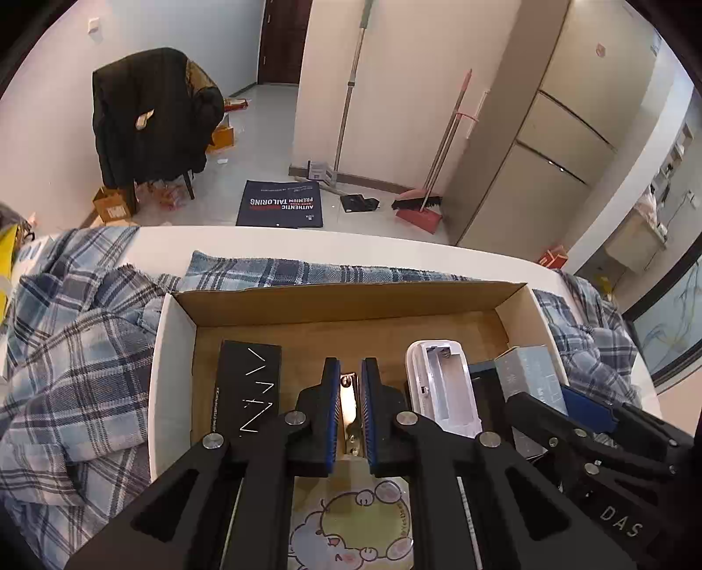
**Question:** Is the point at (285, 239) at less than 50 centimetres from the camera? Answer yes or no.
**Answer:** yes

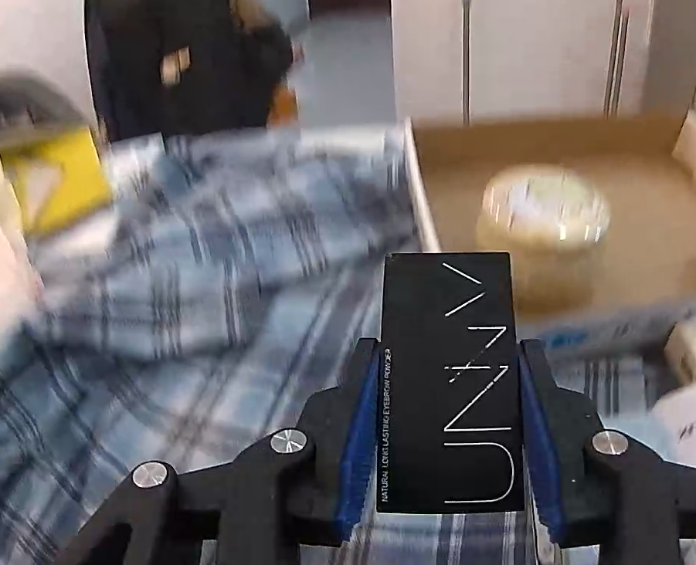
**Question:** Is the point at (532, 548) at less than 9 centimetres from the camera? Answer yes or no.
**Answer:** no

